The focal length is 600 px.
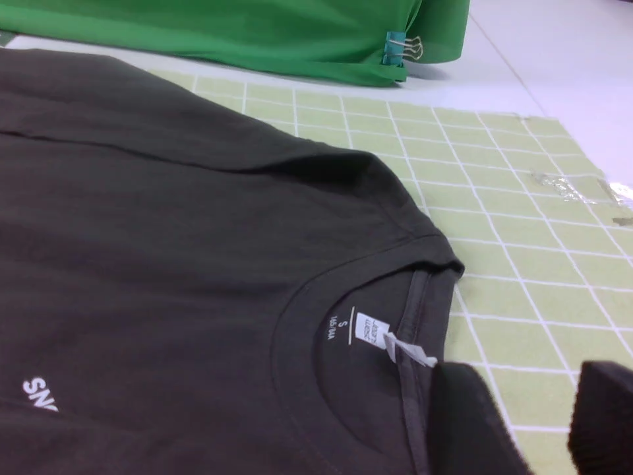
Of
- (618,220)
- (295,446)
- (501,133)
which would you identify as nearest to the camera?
(295,446)

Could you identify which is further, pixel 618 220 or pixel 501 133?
pixel 501 133

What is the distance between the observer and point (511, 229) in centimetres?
46.5

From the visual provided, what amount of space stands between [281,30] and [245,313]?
0.398m

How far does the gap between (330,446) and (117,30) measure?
1.677ft

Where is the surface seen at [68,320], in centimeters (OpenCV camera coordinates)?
(-13.0, 4.4, 31.4)

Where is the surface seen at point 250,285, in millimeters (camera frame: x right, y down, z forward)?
(-40, 29, 359)

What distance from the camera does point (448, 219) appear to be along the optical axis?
0.461 m

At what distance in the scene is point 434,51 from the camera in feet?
2.272

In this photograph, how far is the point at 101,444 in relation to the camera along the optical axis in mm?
260

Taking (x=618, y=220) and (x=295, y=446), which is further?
(x=618, y=220)

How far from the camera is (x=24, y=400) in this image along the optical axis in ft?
0.892

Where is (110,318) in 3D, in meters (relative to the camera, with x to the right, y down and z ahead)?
(-0.110, 0.044, 0.320)

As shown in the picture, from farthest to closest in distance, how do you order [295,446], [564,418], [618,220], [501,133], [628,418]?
1. [501,133]
2. [618,220]
3. [564,418]
4. [295,446]
5. [628,418]

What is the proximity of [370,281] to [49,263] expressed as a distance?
0.628 ft

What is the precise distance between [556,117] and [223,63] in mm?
374

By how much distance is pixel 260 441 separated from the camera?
0.898 ft

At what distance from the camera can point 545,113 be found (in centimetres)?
68.3

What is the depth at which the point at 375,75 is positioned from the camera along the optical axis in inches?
26.08

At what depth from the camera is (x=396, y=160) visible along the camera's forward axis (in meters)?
0.528

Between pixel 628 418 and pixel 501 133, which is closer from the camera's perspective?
pixel 628 418

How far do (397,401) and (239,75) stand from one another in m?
0.427

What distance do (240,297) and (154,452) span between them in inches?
4.30
